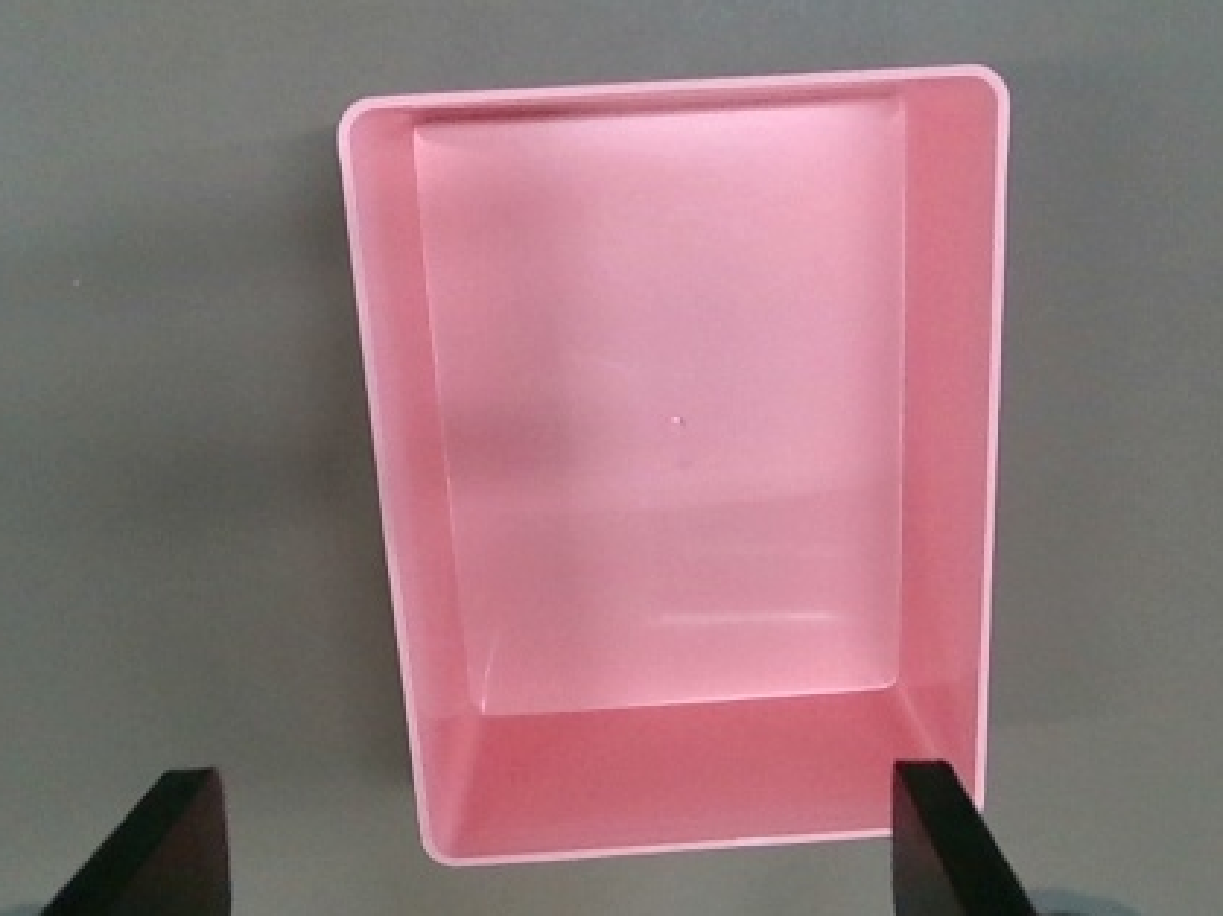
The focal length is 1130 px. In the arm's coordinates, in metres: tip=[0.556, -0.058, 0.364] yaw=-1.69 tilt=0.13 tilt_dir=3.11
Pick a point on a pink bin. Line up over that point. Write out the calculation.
Pink bin: pixel (687, 777)
Going straight down, the gripper lands at: (592, 304)
Gap right in the image: about 0.042 m
Gap up in the image: about -0.214 m
Image right, in the arm's axes = (cos(yaw), sin(yaw)) = (cos(-1.69), sin(-1.69)) = (-0.119, -0.993)
Image up, in the arm's axes = (-sin(yaw), cos(yaw)) = (0.993, -0.119)
Move = gap right * image right + gap up * image up = 0.042 * (-0.119, -0.993) + (-0.214) * (0.993, -0.119) = (-0.217, -0.016) m
Target = tip + move = (0.556, -0.058) + (-0.217, -0.016) = (0.339, -0.074) m
Distance to move = sqrt((-0.217)^2 + (-0.016)^2) = 0.218 m
Lined up to begin with (within 0.02 m)? 0.218 >= 0.02, so no
